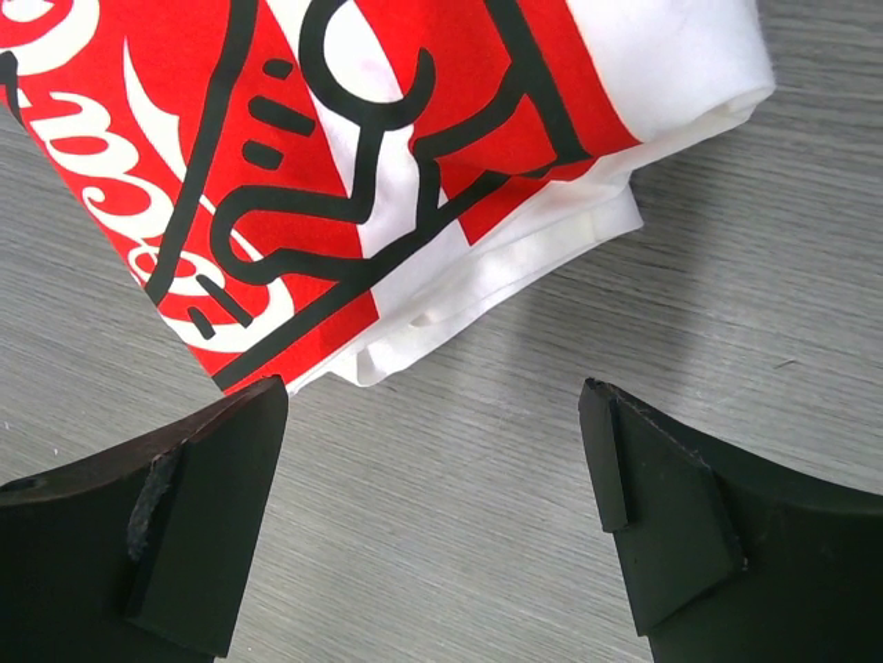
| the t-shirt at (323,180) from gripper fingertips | 70 millimeters |
